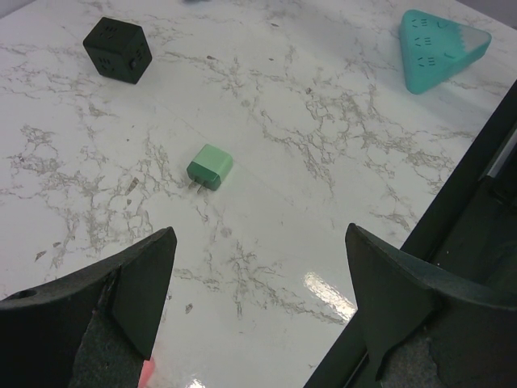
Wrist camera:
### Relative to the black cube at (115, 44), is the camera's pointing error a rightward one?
Yes

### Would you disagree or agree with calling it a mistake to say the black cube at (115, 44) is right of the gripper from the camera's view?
Agree

